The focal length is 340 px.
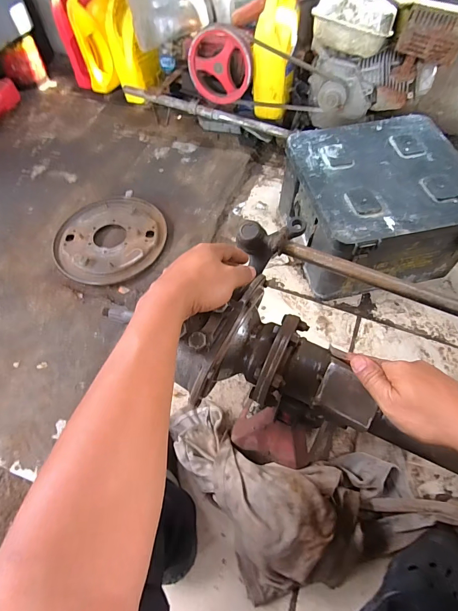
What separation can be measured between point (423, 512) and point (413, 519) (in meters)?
0.021

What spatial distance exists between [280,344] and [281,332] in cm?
1.8

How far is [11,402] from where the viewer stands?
718 millimetres

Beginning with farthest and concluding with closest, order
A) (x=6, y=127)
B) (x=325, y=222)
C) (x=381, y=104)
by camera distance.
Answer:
(x=6, y=127) > (x=381, y=104) > (x=325, y=222)

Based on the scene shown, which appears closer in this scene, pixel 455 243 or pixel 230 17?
pixel 455 243

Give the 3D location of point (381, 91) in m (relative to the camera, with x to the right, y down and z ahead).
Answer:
(0.398, -0.559, 0.887)

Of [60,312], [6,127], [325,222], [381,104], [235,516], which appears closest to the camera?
[235,516]

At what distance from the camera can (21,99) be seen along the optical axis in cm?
118.7

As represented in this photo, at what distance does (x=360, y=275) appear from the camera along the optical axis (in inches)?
18.64

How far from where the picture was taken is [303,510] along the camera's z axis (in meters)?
0.529

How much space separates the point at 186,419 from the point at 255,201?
655mm

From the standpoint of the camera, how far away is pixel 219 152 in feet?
3.561

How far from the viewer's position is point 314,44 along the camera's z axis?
87.6cm

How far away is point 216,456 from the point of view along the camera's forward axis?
2.041 feet

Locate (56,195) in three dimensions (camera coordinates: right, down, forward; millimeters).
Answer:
(-513, -326, 1006)

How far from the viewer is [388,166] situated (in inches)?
30.41

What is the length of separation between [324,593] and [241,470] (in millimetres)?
235

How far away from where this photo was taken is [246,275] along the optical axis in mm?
386

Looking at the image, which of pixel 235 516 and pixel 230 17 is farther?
pixel 230 17

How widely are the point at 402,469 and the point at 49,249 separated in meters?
0.965

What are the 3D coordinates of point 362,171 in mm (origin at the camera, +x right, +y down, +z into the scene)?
(301, -302, 768)

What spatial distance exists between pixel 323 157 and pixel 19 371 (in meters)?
0.833
